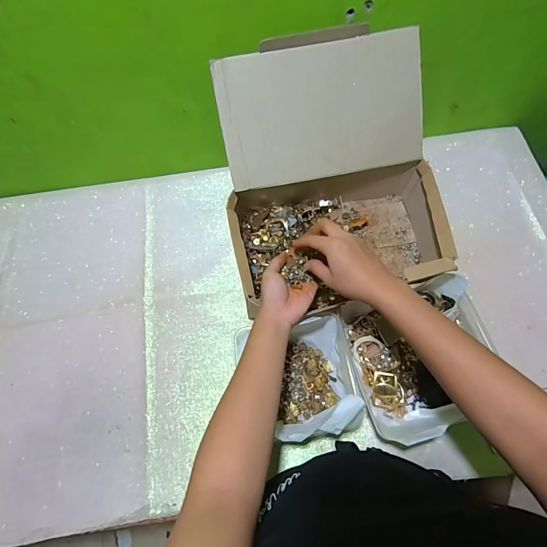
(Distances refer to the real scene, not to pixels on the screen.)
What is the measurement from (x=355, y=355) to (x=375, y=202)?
30.9 centimetres

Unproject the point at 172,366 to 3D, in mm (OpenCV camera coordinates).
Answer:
(-166, 152, 560)

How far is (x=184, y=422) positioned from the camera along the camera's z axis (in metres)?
0.52

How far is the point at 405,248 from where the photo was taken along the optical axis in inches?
24.24

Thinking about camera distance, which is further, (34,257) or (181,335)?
(34,257)

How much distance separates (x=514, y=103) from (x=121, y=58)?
0.73 metres

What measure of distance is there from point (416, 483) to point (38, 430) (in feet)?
1.76

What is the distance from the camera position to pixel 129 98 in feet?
1.81

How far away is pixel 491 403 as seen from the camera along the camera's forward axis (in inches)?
12.28

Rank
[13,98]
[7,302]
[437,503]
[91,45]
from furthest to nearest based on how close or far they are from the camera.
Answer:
[7,302]
[13,98]
[91,45]
[437,503]

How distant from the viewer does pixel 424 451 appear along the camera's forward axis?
49.6cm

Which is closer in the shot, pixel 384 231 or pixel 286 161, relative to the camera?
pixel 286 161

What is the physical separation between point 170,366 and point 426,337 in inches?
15.60

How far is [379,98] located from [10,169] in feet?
2.26

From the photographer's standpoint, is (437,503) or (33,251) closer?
(437,503)

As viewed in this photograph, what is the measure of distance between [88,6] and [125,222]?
0.34m

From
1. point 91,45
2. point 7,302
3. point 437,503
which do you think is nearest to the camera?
point 437,503

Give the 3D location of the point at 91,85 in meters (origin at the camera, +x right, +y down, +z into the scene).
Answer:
(-0.278, -0.288, 0.524)

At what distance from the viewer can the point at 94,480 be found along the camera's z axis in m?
0.50

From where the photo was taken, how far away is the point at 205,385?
54.7 cm

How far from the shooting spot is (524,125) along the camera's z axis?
752 mm

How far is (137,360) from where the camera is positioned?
568 millimetres

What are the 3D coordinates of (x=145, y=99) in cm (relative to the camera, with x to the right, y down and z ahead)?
(-21.0, -28.5, 56.1)
